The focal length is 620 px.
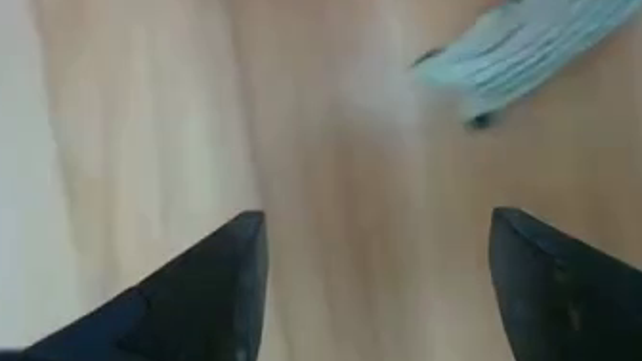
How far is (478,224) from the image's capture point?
12.1 centimetres

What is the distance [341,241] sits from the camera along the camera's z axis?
0.132 meters

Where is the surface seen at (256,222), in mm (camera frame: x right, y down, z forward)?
(-10, 7, 101)

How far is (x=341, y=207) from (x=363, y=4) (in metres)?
0.042

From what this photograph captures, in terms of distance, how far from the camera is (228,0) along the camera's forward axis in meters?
0.132

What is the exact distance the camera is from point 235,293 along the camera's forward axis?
0.082m

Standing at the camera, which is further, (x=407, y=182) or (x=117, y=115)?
(x=117, y=115)

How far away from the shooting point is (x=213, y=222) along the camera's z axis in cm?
14.3

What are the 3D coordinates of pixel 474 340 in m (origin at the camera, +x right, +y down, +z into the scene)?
(0.031, 0.032, 0.126)

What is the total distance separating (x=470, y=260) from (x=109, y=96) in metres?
0.091

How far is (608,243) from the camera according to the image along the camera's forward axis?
114 millimetres

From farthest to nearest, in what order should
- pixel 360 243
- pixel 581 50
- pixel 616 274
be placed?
1. pixel 360 243
2. pixel 581 50
3. pixel 616 274

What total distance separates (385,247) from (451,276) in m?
0.015

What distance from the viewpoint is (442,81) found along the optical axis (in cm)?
11.8

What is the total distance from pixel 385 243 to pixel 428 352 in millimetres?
24

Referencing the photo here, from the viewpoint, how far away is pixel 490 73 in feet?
0.362

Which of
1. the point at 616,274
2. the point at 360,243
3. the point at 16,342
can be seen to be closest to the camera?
the point at 616,274

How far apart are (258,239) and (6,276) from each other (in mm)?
106

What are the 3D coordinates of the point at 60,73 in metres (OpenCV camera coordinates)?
(-0.064, -0.027, 0.151)

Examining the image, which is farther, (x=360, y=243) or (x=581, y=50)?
(x=360, y=243)

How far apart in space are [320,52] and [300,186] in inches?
1.13

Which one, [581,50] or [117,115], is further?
[117,115]

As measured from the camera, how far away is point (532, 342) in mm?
91
